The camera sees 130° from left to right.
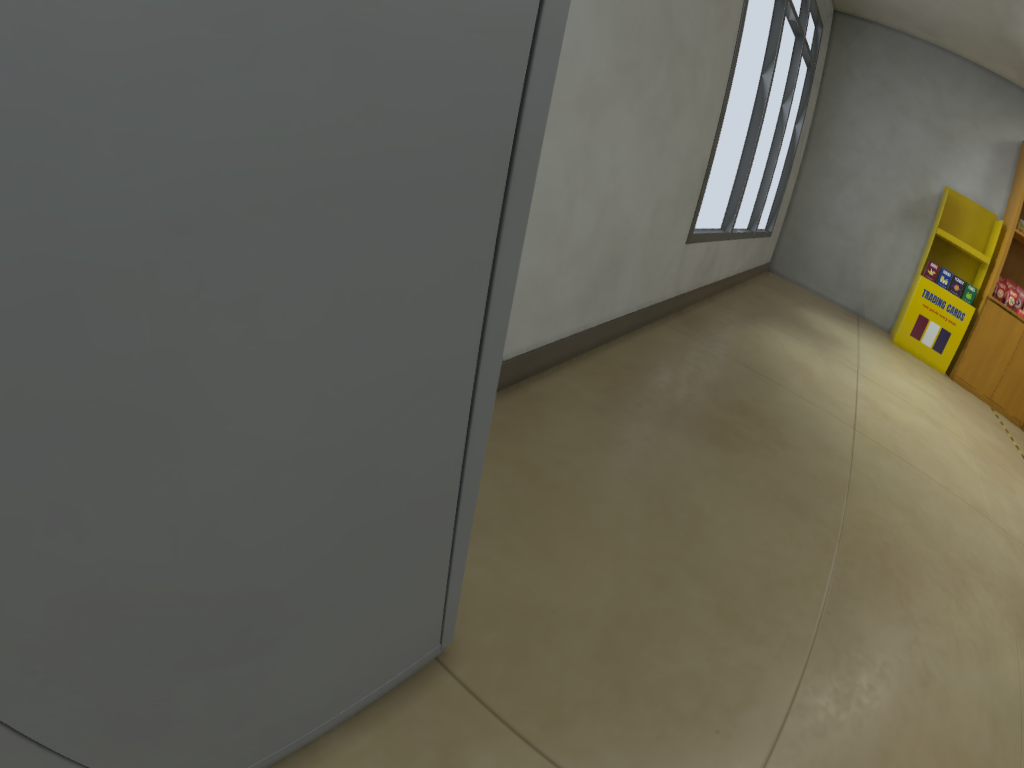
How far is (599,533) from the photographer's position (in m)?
0.848

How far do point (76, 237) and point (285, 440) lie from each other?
0.144 m

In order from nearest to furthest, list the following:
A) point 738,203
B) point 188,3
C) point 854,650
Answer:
point 188,3
point 854,650
point 738,203

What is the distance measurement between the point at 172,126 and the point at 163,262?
50 millimetres

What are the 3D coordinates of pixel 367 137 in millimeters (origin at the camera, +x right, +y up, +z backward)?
(-62, 106, -167)

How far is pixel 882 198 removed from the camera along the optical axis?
2714 mm

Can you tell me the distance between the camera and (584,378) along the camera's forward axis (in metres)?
1.353

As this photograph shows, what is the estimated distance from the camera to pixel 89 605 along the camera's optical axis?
0.143 meters

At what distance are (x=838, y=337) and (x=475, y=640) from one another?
292.2cm

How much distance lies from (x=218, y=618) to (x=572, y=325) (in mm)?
1245

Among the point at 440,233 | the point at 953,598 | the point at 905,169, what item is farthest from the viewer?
the point at 905,169

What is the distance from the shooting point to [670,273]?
178.7 cm

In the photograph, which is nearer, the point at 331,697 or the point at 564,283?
the point at 331,697

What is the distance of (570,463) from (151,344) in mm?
940

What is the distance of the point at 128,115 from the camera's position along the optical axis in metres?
0.091

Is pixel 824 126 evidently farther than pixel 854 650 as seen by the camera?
Yes

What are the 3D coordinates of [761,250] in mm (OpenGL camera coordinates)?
(1987, 1063, -3119)

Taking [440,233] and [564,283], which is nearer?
[440,233]

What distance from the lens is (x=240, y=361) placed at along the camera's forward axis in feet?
0.570

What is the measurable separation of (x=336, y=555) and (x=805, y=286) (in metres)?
4.373

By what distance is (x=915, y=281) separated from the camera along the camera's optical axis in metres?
2.613

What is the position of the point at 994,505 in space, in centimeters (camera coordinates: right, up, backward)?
(208.2, -52.4, -109.3)

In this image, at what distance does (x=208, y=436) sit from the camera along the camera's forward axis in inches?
6.90
